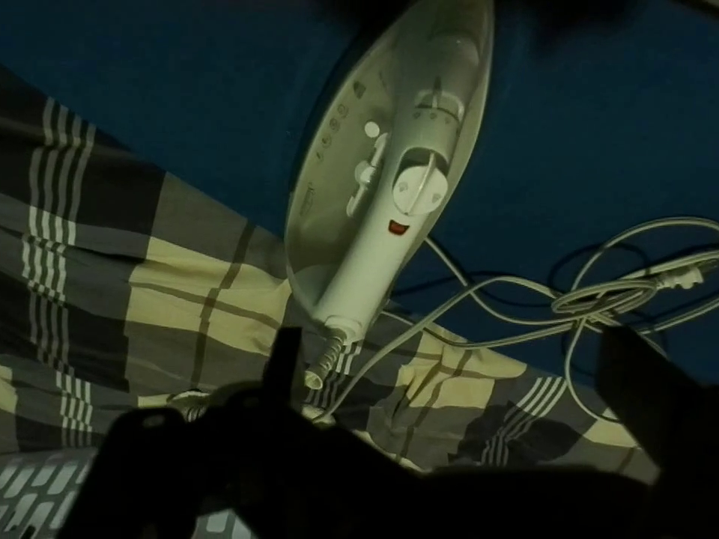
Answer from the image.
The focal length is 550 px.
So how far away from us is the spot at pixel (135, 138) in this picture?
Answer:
It's 413 mm away.
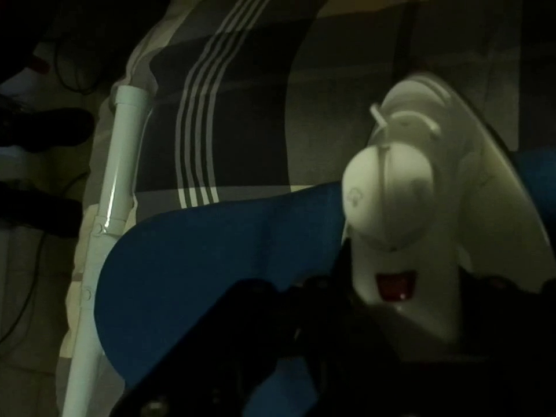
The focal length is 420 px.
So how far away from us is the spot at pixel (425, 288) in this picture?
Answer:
It's 125 mm away.
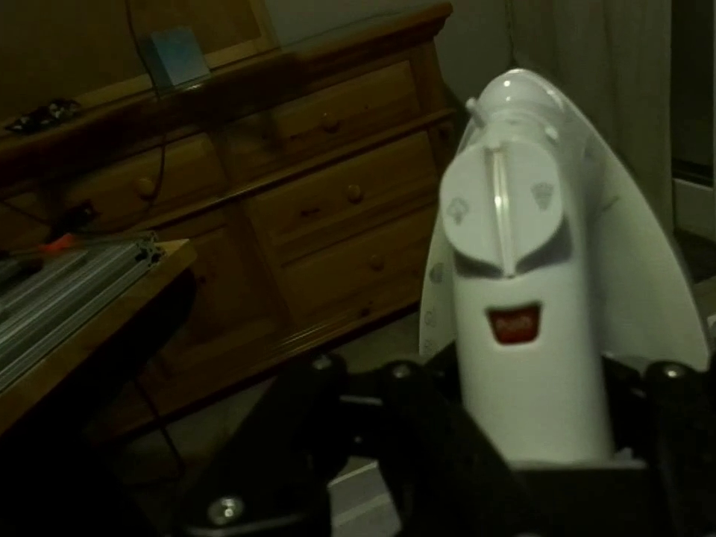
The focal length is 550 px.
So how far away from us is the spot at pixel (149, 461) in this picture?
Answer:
It's 1469 mm away.
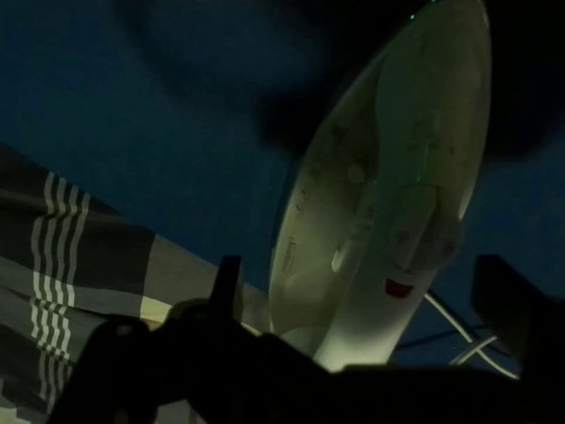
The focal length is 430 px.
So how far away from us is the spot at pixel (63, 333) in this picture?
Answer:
It's 431 mm away.
